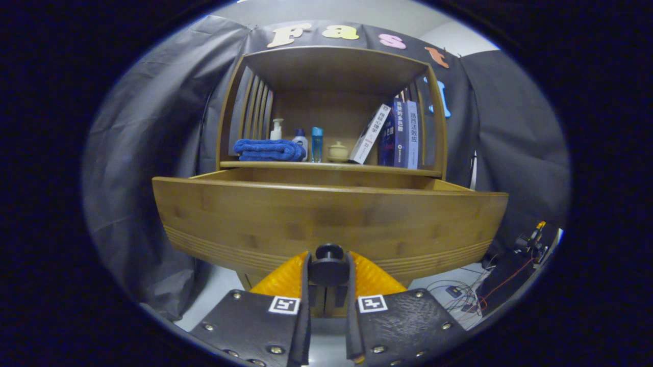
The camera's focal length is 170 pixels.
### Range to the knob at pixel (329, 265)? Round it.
0.12 m

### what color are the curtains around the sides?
They're dark grey, close to black.

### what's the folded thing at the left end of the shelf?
a blue towel

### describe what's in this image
A gripper with orange and black fingers is at the knob of an open wooden drawer, below a shelf holding books, bottles, a small pot and folded cloth.

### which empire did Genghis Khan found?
the Mongol Empire

